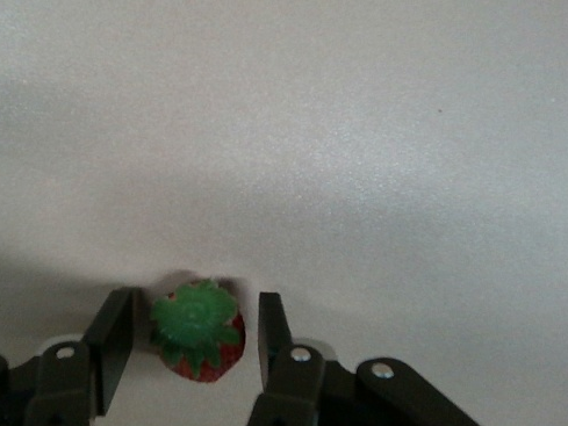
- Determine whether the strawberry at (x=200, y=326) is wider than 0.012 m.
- yes
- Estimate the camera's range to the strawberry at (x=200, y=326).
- 15.0 cm
